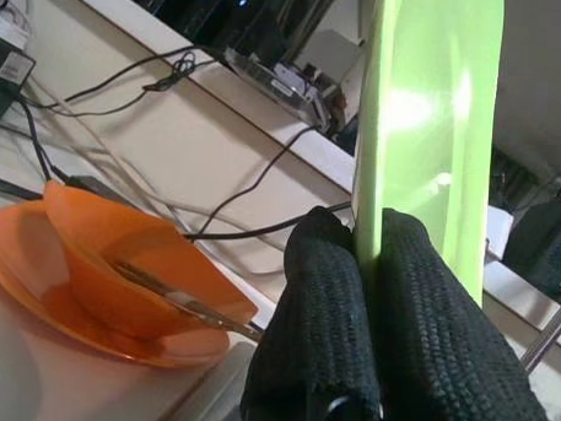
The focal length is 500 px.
Is the point at (100,38) nearer to the point the photo was taken from than the orange bowl at (103,282)? (yes/no)
no
I want to know how far the point at (442,185) is from the camera. Answer in a sentence.
Its depth is about 7.6 inches.
Of the point at (112,92) and the point at (49,366), which sits deeper in the scene? Answer in a sentence.
It's the point at (112,92).
What's the distance to the orange plate at (22,291) from the camera position? Answer in a sentence.
It's about 13.6 inches away.
i need the depth for the point at (85,74)
Answer in a sentence.
The camera is 26.6 inches from the point at (85,74).
Can you tell if the point at (522,252) is closer to the camera than the point at (415,183)? (yes/no)
no
